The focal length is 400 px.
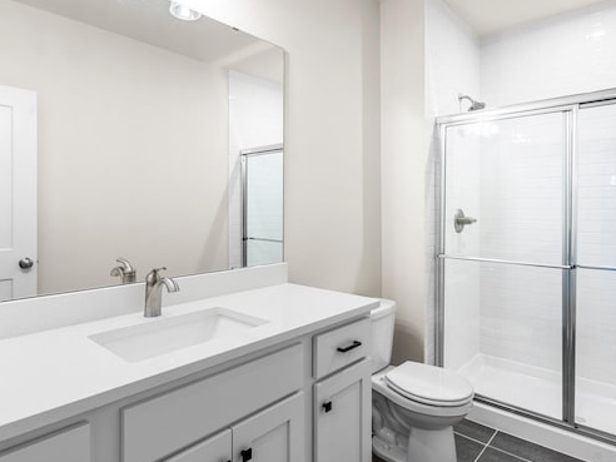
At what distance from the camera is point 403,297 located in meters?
2.45

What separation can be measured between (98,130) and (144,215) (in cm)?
32

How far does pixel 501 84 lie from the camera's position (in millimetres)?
2902

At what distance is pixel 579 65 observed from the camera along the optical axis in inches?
101

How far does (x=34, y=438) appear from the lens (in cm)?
74

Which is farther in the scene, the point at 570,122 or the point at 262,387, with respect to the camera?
the point at 570,122

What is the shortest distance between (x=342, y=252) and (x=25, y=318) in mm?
1455

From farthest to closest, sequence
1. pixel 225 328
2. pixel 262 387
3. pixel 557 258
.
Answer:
pixel 557 258, pixel 225 328, pixel 262 387

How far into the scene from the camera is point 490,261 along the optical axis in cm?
237

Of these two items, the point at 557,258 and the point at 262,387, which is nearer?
the point at 262,387

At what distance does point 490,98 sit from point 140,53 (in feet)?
8.35

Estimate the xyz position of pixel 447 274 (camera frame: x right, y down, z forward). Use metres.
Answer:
(0.89, 0.28, 2.49)

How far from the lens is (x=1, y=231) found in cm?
118

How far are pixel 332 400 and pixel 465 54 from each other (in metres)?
2.53

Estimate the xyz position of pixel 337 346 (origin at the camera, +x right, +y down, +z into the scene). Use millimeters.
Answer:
(103, 393, 1370)

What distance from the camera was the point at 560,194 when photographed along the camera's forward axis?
2.17 m

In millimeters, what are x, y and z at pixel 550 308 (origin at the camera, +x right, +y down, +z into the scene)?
(1635, 522, 2613)

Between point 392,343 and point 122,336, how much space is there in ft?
5.29

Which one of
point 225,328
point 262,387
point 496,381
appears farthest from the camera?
point 496,381

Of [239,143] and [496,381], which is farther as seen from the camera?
[496,381]

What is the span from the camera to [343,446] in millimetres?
1418

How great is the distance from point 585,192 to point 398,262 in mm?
1237

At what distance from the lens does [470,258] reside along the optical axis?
245 cm
